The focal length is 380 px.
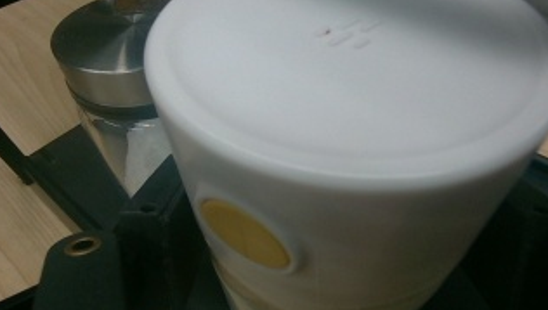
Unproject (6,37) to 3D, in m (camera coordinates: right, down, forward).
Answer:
(-0.215, -0.095, 0.308)

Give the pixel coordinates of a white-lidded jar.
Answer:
(340, 153)

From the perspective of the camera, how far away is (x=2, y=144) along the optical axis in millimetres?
198

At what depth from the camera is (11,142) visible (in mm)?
202

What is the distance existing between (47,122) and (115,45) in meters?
0.16

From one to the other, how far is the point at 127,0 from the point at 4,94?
19.0 centimetres

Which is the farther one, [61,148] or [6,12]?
[6,12]

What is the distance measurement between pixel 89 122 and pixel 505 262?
0.395 feet

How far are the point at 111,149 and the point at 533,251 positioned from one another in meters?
0.11

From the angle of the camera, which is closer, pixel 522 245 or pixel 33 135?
pixel 522 245

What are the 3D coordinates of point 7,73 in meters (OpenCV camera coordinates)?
(-0.191, -0.059, 0.276)

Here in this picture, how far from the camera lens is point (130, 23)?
0.386 ft

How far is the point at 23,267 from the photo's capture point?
18.0cm

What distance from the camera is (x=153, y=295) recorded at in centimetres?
7.0

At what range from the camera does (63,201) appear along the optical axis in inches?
7.69

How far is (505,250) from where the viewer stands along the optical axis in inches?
2.76

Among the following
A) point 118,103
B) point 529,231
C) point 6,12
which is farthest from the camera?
point 6,12

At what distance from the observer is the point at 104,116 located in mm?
117
